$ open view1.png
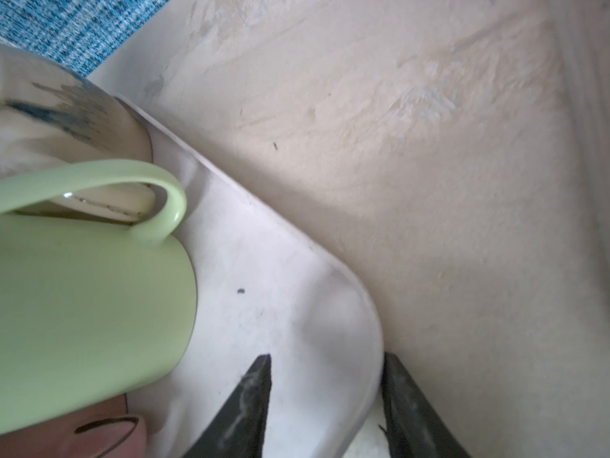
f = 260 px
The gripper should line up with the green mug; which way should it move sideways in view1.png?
left
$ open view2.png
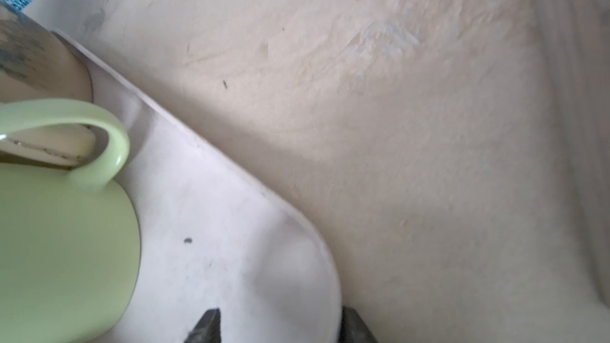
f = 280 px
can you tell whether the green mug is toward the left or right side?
left
